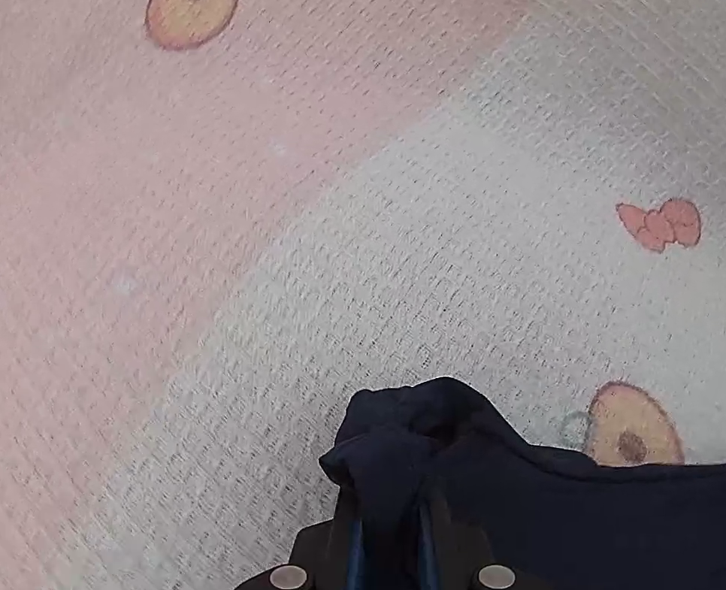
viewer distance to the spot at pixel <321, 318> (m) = 0.180
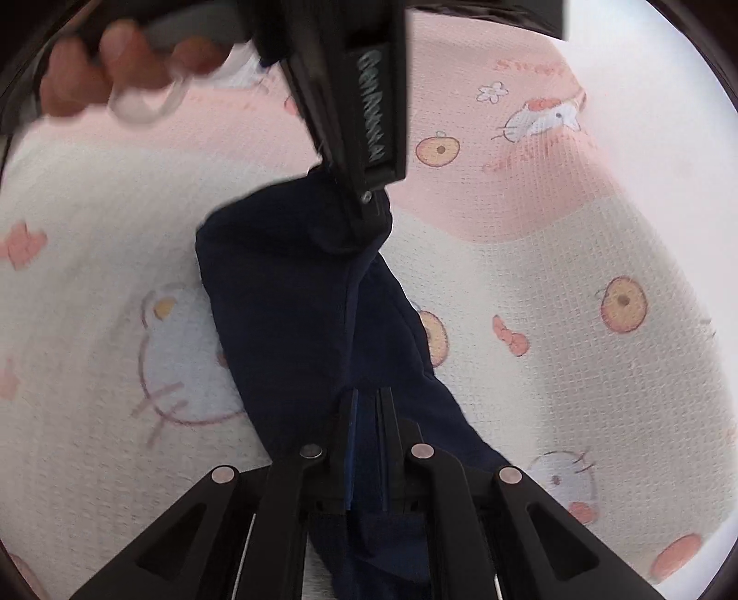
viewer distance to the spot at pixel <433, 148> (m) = 0.363
